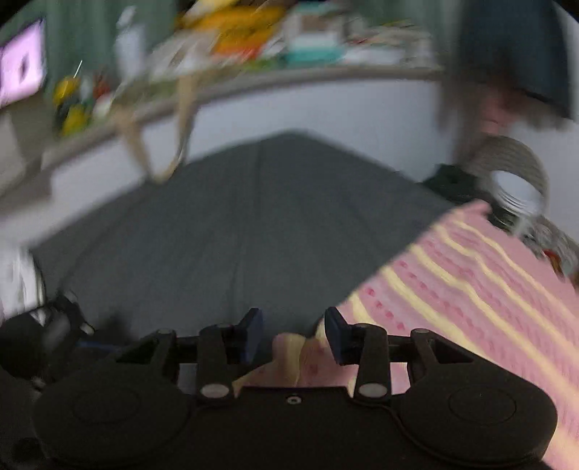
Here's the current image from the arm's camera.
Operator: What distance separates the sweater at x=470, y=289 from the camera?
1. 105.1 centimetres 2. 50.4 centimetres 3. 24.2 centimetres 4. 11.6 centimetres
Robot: 3
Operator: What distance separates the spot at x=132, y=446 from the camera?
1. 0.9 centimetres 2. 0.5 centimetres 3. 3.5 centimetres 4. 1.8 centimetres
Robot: 3
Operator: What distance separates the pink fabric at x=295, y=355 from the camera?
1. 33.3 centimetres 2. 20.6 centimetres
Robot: 2
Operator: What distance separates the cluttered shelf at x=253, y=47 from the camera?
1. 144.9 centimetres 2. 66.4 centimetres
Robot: 2
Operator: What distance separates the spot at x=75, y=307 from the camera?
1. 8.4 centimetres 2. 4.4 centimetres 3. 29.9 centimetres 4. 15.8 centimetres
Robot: 4
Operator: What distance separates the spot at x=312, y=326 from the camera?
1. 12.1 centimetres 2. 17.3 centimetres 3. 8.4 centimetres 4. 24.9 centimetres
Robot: 4
